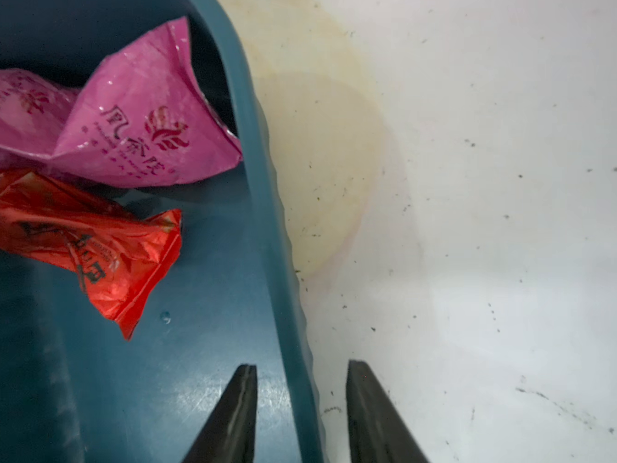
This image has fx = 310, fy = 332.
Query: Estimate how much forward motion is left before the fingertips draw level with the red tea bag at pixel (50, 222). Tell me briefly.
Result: Close to 54 millimeters.
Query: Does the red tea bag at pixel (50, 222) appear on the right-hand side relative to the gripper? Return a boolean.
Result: False
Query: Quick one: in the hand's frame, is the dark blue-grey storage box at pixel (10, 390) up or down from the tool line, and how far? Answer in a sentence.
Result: Move 58 millimeters down.
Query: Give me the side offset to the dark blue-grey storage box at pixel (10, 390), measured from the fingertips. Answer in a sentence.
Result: My estimate is 145 millimeters left.
